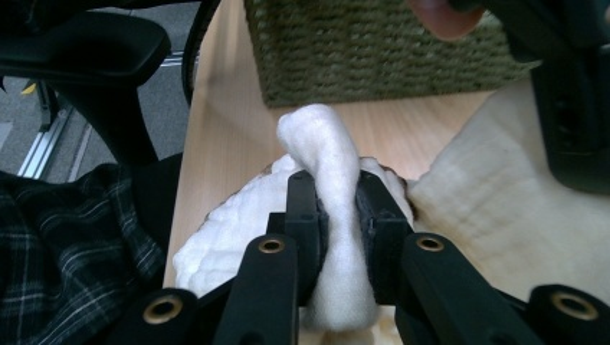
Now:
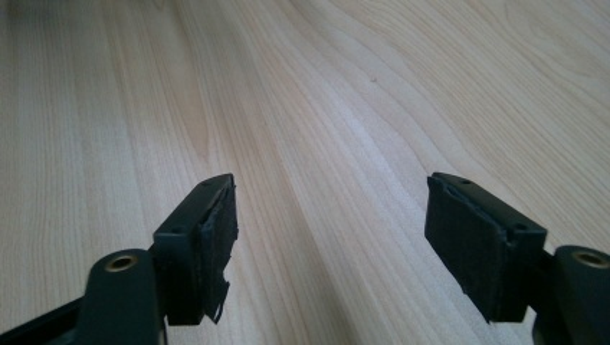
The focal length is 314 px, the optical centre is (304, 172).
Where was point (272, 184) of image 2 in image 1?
out of view
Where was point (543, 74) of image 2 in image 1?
out of view
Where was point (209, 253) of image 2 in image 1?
on the gripper
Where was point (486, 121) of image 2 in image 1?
out of view
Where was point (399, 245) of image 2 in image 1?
out of view
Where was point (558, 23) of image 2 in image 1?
out of view
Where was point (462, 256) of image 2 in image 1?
on the gripper
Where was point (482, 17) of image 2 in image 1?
out of view
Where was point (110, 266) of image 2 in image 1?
on the gripper
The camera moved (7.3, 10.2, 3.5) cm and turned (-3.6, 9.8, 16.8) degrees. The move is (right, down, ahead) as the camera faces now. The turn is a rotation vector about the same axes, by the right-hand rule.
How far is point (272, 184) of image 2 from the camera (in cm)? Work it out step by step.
Same point in image 1: out of view, so can't triangulate
Depth ≈ 16.6 cm
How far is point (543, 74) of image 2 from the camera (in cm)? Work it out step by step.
Same point in image 1: out of view, so can't triangulate
Depth ≈ 19.5 cm
